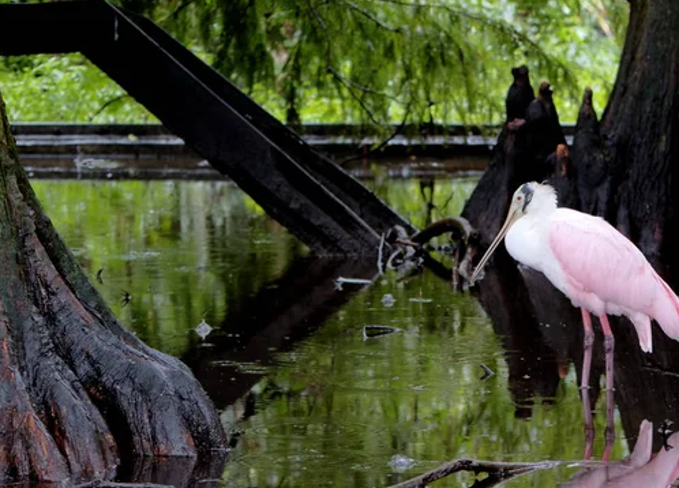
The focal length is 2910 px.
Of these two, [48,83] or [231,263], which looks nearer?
[231,263]

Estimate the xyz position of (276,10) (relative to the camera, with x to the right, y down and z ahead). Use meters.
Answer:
(-0.57, -2.11, 26.18)

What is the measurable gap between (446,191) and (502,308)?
1500 centimetres

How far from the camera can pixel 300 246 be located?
25867 mm

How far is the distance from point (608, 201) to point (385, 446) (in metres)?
11.7

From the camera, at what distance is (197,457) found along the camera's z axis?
11.6 meters

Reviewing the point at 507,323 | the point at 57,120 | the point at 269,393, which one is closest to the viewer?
the point at 269,393

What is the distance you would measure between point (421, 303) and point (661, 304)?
15.1 ft

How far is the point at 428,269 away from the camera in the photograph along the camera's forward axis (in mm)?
22808

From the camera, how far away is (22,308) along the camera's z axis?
11.9 metres

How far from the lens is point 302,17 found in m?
26.0

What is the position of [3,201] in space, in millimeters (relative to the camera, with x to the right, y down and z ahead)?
(-1407, -180, 12169)

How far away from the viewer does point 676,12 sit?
76.1 feet

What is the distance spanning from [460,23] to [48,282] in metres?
15.0

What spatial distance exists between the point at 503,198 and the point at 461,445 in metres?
11.9

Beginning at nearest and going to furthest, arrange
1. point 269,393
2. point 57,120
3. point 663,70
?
point 269,393 < point 663,70 < point 57,120

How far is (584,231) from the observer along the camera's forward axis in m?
15.4

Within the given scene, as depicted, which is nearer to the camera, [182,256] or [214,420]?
[214,420]

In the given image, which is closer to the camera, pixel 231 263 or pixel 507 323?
pixel 507 323

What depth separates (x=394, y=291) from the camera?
66.8ft

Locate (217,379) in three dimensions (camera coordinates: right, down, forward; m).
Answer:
(-0.61, 0.68, 14.65)

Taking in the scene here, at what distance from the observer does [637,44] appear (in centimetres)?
2364

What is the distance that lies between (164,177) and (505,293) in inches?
775
